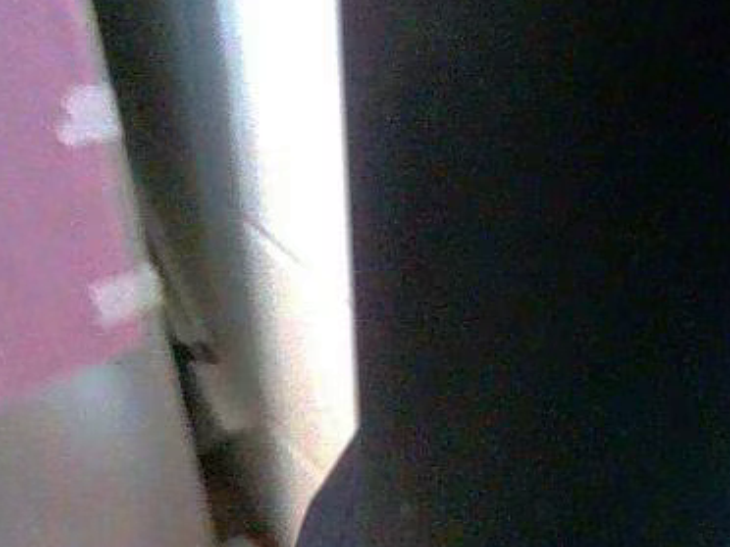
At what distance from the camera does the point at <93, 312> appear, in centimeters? 53.8
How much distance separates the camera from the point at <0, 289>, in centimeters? 49.4
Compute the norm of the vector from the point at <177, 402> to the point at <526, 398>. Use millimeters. 591
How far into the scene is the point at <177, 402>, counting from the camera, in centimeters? 62.4
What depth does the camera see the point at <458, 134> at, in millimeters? 60
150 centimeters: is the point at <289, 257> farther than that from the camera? no
